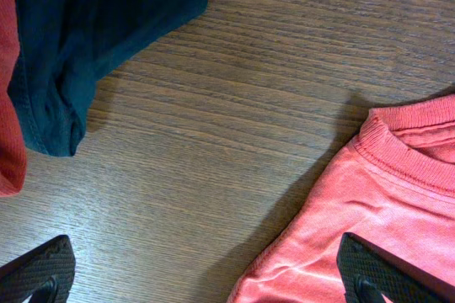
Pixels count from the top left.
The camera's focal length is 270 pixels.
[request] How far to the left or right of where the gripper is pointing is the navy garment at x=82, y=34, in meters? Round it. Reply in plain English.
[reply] The side-to-side move that centers the gripper on the navy garment at x=82, y=34 is 0.05 m to the left.
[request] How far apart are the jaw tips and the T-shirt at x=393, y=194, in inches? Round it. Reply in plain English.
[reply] The T-shirt at x=393, y=194 is located 5 in from the end effector's fingertips.
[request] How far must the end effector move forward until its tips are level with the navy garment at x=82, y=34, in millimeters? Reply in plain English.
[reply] Looking down the gripper's axis, the fingertips are behind the navy garment at x=82, y=34 by 59 mm.
